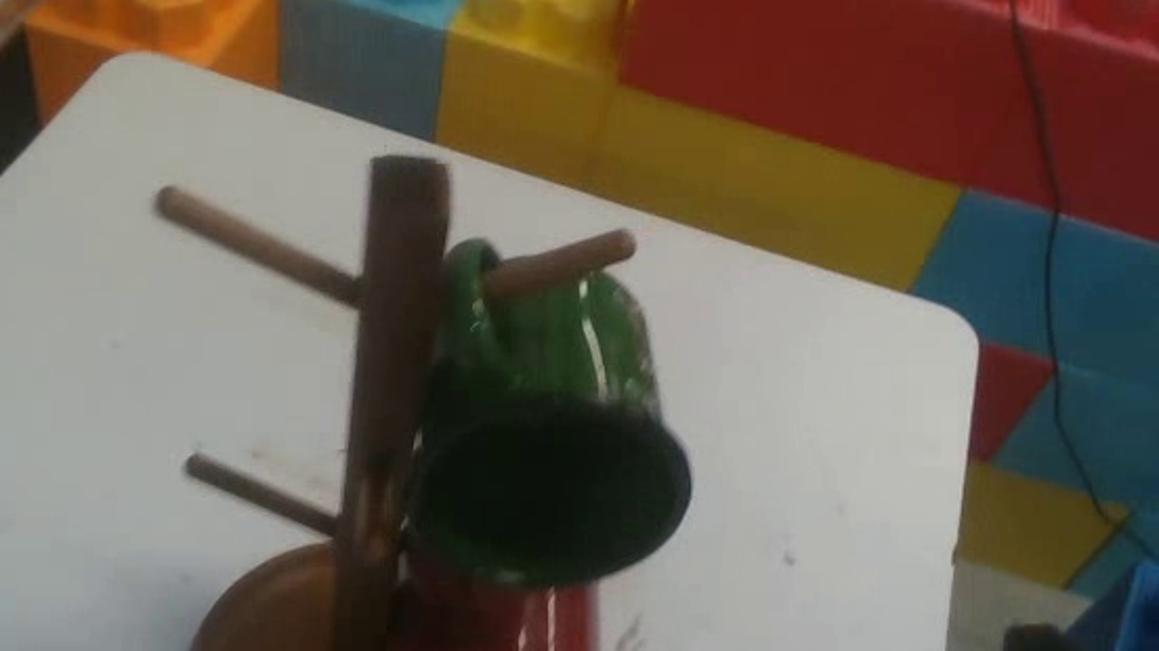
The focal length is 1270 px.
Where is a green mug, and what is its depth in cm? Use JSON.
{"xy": [555, 477], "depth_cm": 43.9}
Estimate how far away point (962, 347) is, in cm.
79.5
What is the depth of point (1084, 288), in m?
1.090
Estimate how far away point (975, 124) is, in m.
1.000
